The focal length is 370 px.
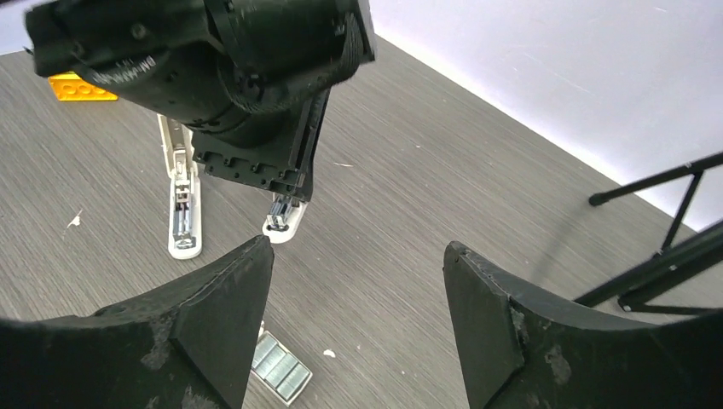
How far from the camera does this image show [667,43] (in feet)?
1.57

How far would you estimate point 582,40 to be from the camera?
1.759 feet

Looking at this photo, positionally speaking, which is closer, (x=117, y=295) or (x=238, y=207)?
(x=117, y=295)

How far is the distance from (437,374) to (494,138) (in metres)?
0.39

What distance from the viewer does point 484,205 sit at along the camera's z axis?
48.5cm

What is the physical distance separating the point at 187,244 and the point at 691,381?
1.232 feet

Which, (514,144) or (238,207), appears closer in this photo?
(238,207)

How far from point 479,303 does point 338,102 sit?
0.51 metres

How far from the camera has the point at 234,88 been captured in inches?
6.36

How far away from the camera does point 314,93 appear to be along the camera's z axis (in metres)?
0.16

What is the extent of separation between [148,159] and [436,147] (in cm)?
37.8

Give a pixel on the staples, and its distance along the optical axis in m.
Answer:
(277, 365), 0.300 m

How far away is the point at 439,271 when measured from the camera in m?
0.41

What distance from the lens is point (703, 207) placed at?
53.6cm

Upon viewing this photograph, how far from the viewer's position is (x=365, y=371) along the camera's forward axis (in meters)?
0.32

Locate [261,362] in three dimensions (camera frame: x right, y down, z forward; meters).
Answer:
(-0.083, 0.128, 0.299)

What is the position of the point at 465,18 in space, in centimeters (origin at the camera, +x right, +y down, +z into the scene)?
(17.6, -32.3, 63.1)

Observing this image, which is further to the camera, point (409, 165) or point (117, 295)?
point (409, 165)
